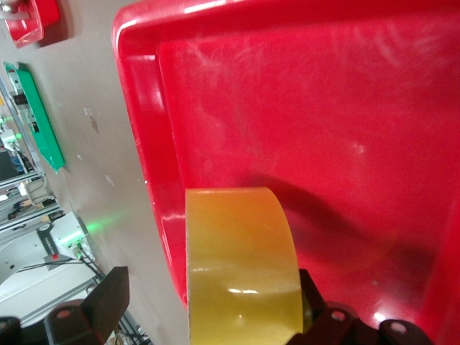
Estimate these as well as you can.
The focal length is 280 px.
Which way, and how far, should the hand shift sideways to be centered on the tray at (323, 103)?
0.056 m to the right
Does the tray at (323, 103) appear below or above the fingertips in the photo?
above
